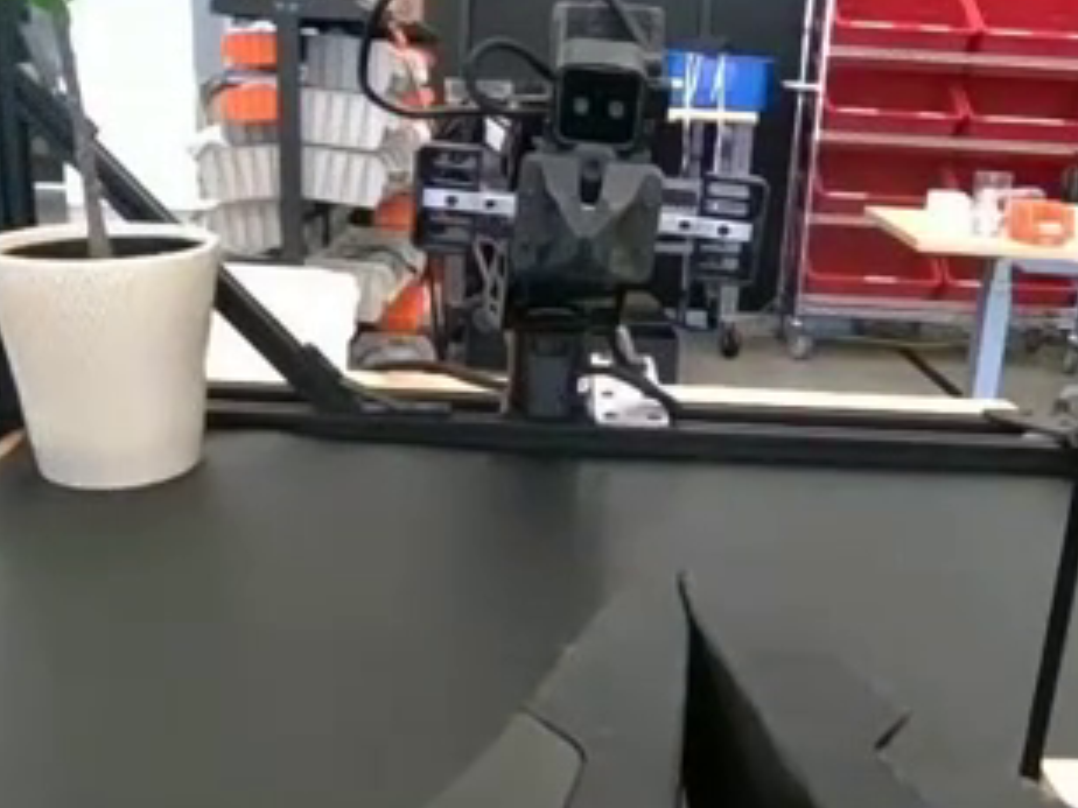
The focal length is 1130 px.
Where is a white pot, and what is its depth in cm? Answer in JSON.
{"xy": [103, 320], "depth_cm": 61.2}
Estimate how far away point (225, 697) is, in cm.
45.3
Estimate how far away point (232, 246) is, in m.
2.774
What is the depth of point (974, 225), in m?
2.643
